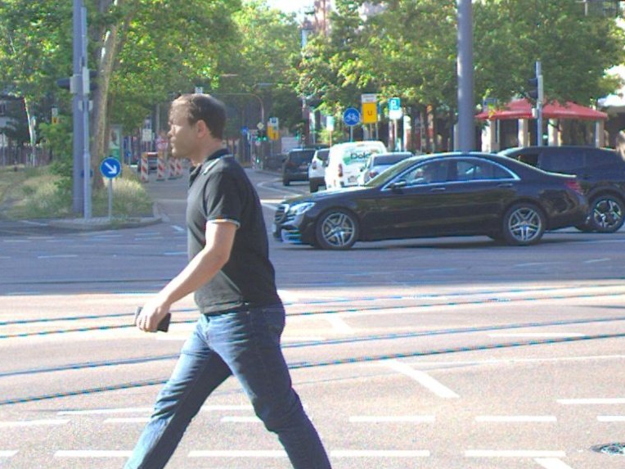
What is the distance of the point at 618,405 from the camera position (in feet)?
55.6

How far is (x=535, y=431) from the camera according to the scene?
50.6 ft

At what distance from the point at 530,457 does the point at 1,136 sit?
6621 cm

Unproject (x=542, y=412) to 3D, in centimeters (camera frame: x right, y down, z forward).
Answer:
(136, 104, 1656)

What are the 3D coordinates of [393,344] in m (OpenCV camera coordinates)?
(0.64, 0.87, 22.27)

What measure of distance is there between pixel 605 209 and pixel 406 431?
1179 inches

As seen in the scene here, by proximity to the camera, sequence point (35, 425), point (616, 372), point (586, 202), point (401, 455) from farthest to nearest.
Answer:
point (586, 202) > point (616, 372) > point (35, 425) > point (401, 455)

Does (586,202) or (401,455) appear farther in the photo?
(586,202)

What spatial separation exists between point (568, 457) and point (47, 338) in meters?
9.93

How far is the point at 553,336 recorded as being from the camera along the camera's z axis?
75.7ft

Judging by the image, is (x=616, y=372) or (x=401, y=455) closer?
(x=401, y=455)

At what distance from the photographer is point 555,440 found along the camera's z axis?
14989 mm

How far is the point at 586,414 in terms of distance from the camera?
16.4 m

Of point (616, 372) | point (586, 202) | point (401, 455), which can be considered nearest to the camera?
point (401, 455)

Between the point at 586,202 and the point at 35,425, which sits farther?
the point at 586,202

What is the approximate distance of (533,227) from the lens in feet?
148

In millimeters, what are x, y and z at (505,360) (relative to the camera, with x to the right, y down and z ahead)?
(1420, 917, 20611)

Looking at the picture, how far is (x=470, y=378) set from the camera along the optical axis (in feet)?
61.4

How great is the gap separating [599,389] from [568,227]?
27.1 meters

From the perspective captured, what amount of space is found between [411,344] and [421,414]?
574 centimetres

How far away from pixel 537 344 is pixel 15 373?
14.7ft

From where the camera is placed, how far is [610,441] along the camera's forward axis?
15.0 metres

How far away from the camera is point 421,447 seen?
14.8 m
